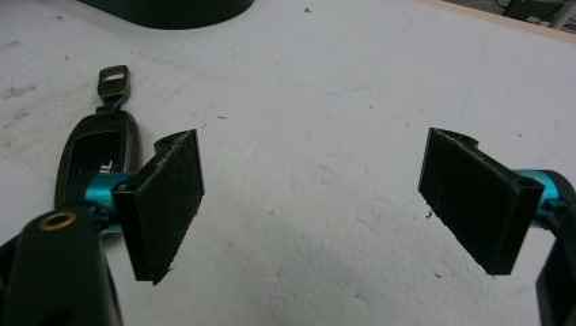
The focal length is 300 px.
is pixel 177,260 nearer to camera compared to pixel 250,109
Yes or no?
Yes
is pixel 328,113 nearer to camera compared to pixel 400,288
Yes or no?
No
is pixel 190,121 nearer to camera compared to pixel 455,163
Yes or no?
No
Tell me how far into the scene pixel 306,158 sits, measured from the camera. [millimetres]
183
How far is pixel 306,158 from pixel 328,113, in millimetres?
45
